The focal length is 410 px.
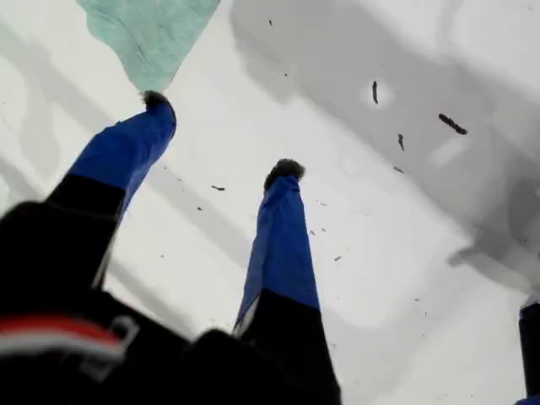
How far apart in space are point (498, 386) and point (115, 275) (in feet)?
1.052

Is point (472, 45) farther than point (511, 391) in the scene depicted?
No

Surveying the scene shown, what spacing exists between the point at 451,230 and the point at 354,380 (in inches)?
6.78

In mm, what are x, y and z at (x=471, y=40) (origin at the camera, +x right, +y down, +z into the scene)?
(80, -64, 164)

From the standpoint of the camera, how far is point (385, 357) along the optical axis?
0.299 m

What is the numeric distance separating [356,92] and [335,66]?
1.6 centimetres

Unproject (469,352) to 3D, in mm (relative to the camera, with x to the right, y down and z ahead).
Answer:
(127, 94, 263)

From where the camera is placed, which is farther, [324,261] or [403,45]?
[324,261]

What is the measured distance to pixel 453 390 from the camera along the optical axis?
29.1cm

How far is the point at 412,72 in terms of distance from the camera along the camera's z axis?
18.0 cm

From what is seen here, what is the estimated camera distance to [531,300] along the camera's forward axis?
223 mm

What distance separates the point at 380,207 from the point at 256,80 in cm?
9.5

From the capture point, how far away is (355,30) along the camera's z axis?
7.07 inches

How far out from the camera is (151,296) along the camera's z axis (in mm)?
386

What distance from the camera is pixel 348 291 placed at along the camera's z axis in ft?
0.902

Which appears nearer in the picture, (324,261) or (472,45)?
(472,45)

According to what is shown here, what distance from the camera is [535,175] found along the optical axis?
7.28 inches
